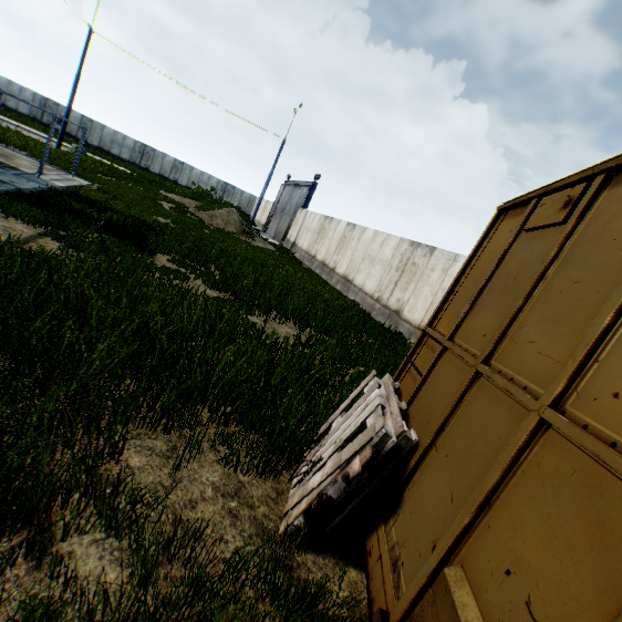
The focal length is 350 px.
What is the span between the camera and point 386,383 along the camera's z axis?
3.94 metres

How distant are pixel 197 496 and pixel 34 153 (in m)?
19.7

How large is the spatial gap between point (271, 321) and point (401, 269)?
310 inches

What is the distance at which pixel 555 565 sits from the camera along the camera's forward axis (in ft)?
4.56

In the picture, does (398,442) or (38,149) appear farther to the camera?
(38,149)

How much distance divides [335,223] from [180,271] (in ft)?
49.1

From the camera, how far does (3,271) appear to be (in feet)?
14.6

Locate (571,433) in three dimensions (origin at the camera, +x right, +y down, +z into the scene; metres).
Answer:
(1.15, 0.54, 1.57)

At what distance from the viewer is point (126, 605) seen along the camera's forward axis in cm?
194

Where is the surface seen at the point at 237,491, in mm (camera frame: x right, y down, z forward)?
(-676, 1660, 3267)

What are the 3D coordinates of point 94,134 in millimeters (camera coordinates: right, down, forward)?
(-26707, -21819, 43336)

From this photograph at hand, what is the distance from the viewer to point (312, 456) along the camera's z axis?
349 cm

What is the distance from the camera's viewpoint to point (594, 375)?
1.68 metres

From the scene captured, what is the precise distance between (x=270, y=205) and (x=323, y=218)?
18.7 metres

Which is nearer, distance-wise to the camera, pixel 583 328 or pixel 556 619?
pixel 556 619

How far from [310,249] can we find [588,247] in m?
23.2

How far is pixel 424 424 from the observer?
3098mm

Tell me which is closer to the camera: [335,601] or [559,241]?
[559,241]

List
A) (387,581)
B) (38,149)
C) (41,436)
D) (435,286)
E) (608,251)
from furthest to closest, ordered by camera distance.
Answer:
(38,149), (435,286), (41,436), (387,581), (608,251)

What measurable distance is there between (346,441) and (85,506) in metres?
2.20

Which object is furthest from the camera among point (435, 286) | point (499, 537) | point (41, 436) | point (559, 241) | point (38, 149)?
point (38, 149)

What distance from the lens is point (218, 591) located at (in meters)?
2.26

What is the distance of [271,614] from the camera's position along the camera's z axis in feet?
7.71
